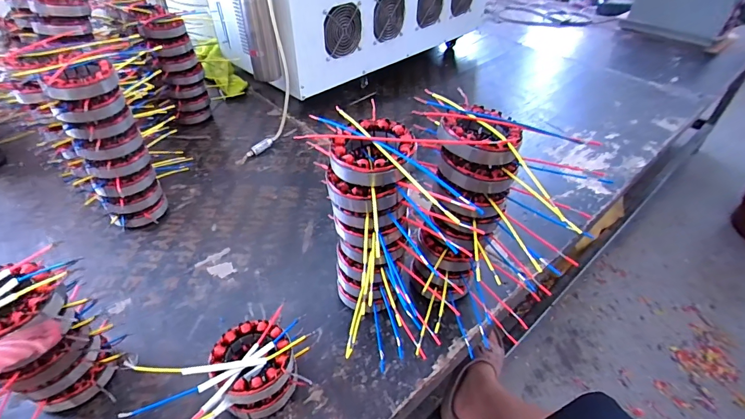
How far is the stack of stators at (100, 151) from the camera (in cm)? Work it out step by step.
Endpoints: (73, 65), (139, 227)
Physical size ≈ 26.3 cm
Size in pixels = √((139 − 73)² + (227 − 65)²) = 175 px
Focal length ≈ 390 px
Distance from the camera = focal length × physical size / size in pixels = 390 × 26.3 / 175 = 58.6 cm
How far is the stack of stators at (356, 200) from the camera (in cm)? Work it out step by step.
Endpoints: (366, 119), (353, 308)
Physical size ≈ 22.4 cm
Size in pixels = √((366 − 353)² + (308 − 119)²) = 189 px
Distance from the camera = focal length × physical size / size in pixels = 390 × 22.4 / 189 = 46.2 cm
